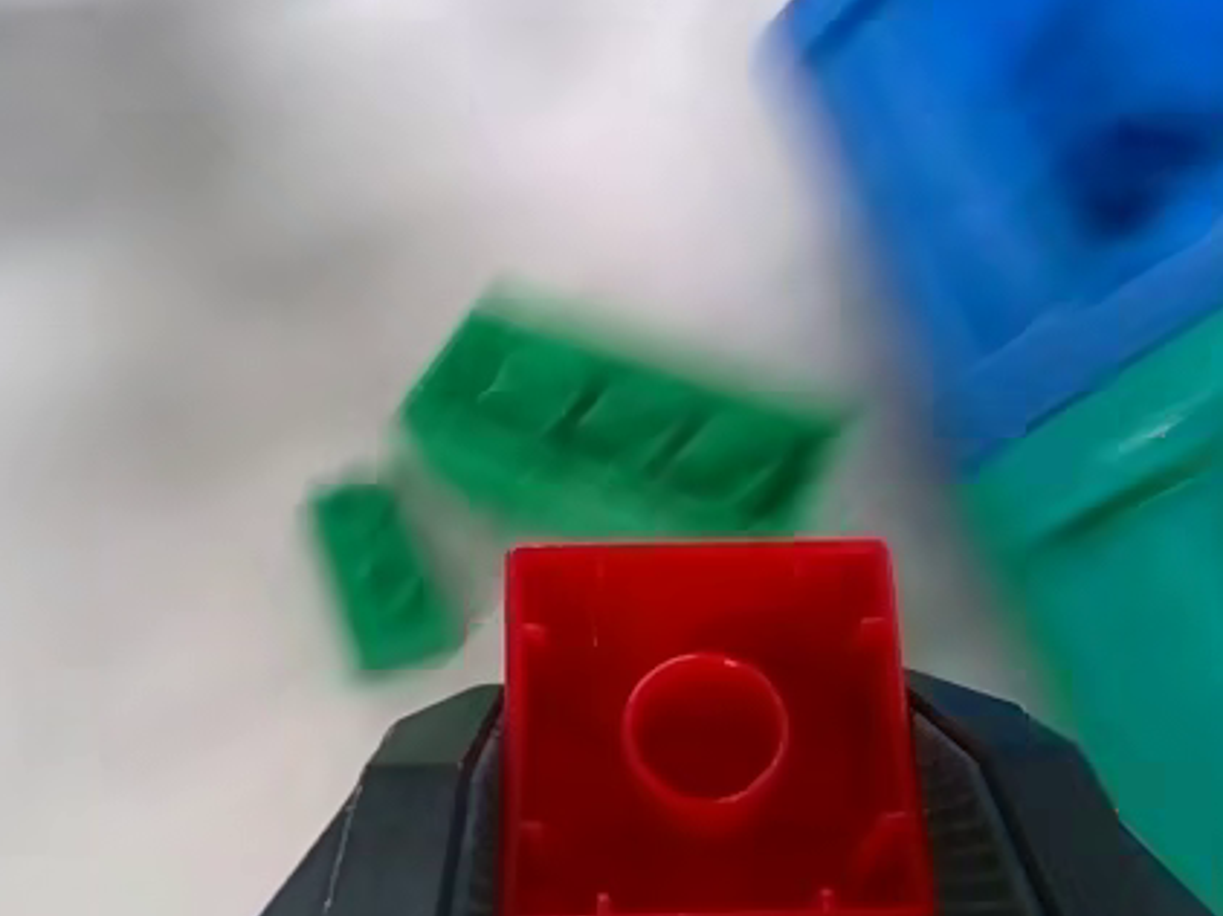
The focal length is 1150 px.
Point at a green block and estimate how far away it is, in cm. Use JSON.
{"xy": [401, 621], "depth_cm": 18.8}
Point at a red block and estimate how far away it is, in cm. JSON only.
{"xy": [708, 731], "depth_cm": 8.8}
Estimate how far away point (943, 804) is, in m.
0.079
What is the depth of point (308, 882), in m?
0.069
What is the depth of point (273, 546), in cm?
20.2
